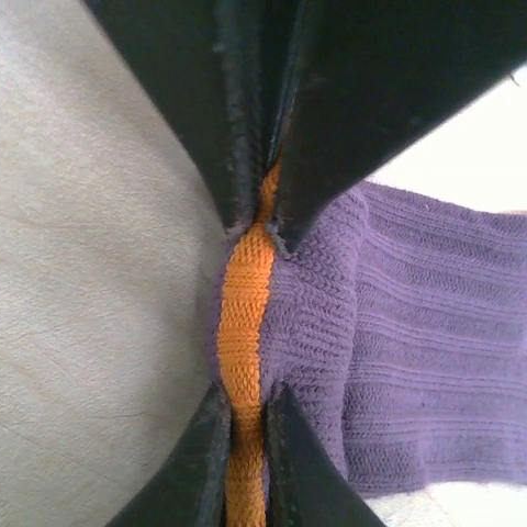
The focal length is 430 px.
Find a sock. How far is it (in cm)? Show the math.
Position in the image: (433, 331)
Opposite edges: (426, 484), (440, 201)
Apparent span = sqrt((440 - 426)^2 + (484 - 201)^2) = 283 px
Actual span: about 8.5 cm
Depth = focal length * actual span / apparent span = 430 * 8.5 / 283 = 12.9 cm
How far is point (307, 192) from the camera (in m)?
0.066
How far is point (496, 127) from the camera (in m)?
0.210
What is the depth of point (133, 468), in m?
0.090
